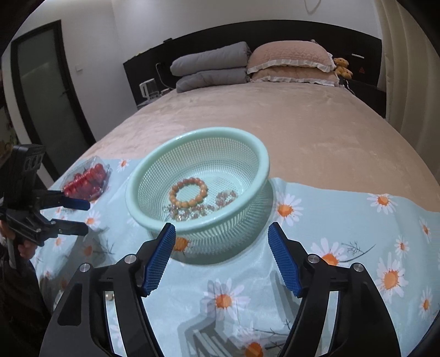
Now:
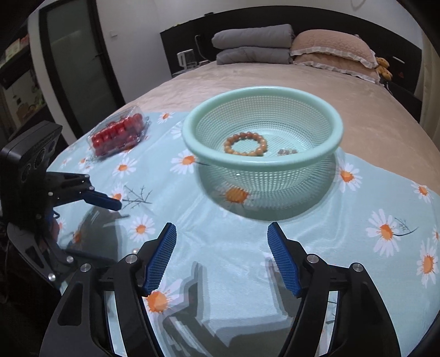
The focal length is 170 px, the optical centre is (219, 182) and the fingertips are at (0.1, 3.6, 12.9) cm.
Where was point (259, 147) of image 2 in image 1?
[199, 193]
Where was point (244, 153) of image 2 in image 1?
[185, 202]
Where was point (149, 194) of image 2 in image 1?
[113, 246]
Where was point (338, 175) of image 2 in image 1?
[274, 211]
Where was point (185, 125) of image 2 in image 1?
[128, 188]
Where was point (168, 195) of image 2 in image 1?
[127, 246]
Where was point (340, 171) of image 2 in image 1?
[277, 207]
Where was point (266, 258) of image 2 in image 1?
[206, 297]
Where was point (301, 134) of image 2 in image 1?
[241, 172]
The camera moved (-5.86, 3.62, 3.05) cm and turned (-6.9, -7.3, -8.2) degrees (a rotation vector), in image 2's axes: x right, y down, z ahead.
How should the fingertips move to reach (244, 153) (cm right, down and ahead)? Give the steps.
Match in image 1: (185, 202)
Lens distortion: small
Without the rotation = (185, 202) rotated by (6.9, 7.3, 8.2) degrees = (206, 178)
Parallax in x = 206 − 244 = -38 px
Pixels from centre = 206 − 219 = -13 px
Depth = (focal length × move right − pixels from centre × move ahead) / parallax = (170 × (-5.86) − (-13) × 3.05) / (-38) = (-996.2 − (-39.65)) / (-38) = -956.55 / (-38) = 25.2 cm
Right of the camera ≈ 3.7 cm
Down from the camera ≈ -4.5 cm
Offset = (right, down, depth) − fingertips = (3.7, -4.5, 25.2) − (0.1, 3.6, 12.9) = (3.6, -8.1, 12.3) cm
Would the fingertips close on that exact spot? no
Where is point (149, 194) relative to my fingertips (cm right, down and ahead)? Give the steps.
Match in image 1: (113, 246)
Lens distortion: too large to triangulate
Depth ≈ 23.4 cm
Right of the camera ≈ -10.2 cm
Down from the camera ≈ 1.7 cm
Offset = (right, down, depth) − fingertips = (-10.2, 1.7, 23.4) − (0.1, 3.6, 12.9) = (-10.3, -1.9, 10.5) cm
Would the fingertips close on that exact spot? no
